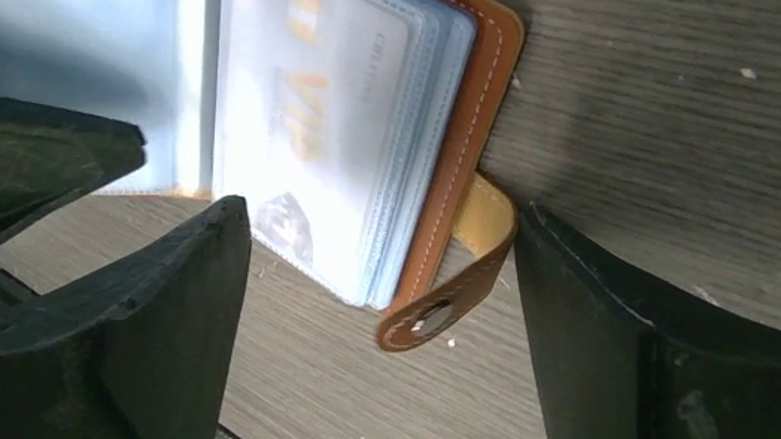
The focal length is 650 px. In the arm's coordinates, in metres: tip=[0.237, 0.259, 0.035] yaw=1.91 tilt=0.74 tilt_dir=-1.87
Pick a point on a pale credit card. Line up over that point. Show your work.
Pale credit card: pixel (318, 125)
Going straight down, the gripper lands at: (408, 195)
Offset right in the picture ~ -0.025 m
Offset up in the picture ~ 0.013 m
Picture right, in the arm's axes = (cos(yaw), sin(yaw)) = (cos(1.91), sin(1.91)) = (-0.333, 0.943)
Picture up, in the arm's axes = (-sin(yaw), cos(yaw)) = (-0.943, -0.333)
Move = offset right * picture right + offset up * picture up = -0.025 * (-0.333, 0.943) + 0.013 * (-0.943, -0.333) = (-0.004, -0.028) m
Goal = tip + move = (0.237, 0.259) + (-0.004, -0.028) = (0.233, 0.231) m
Distance to move = sqrt((-0.004)**2 + (-0.028)**2) = 0.028 m
Lined up before moving (within 0.02 m)? 0.028 >= 0.02, so no
